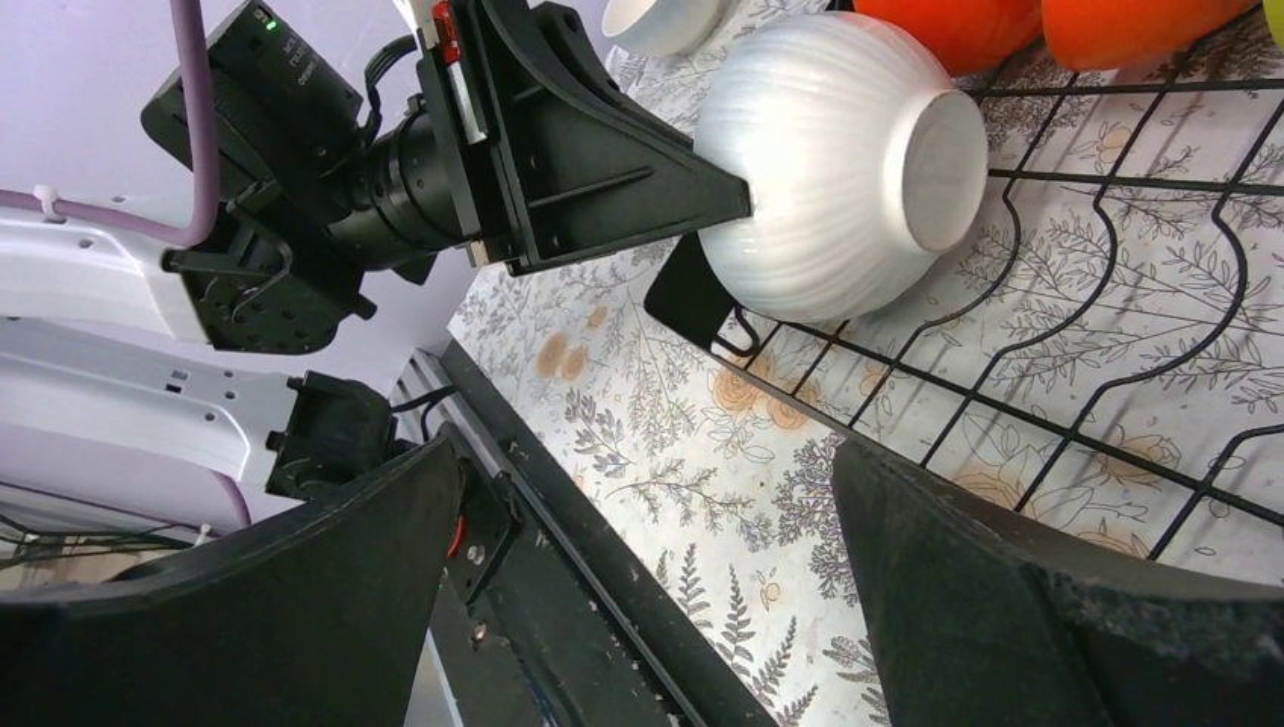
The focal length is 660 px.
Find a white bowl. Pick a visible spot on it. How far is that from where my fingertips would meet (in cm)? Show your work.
Where the fingertips would meet: at (645, 452), depth ≈ 14.9 cm
White bowl: at (841, 121), depth ≈ 21.0 cm
Forward = object depth - fingertip depth = 21.0 - 14.9 = 6.1 cm
Right of the fingertips ≈ 6.3 cm
Down from the fingertips ≈ -9.9 cm
Total distance = sqrt(forward^2 + right^2 + down^2) = sqrt(6.1^2 + 6.3^2 + (-9.9)^2) = 13.2 cm
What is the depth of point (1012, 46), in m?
0.272
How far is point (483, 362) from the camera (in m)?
0.624
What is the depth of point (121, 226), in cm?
30.3
